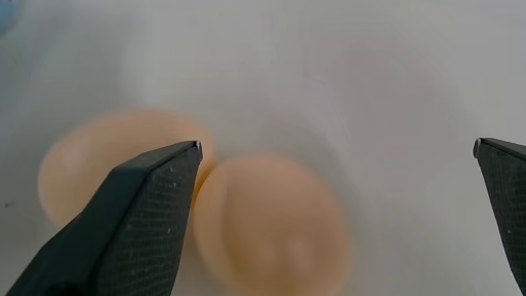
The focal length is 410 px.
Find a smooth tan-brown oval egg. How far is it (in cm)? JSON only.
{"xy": [271, 227], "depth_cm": 11.1}
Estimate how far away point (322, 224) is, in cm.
11.7
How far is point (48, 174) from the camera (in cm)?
11.0
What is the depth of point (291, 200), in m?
0.119
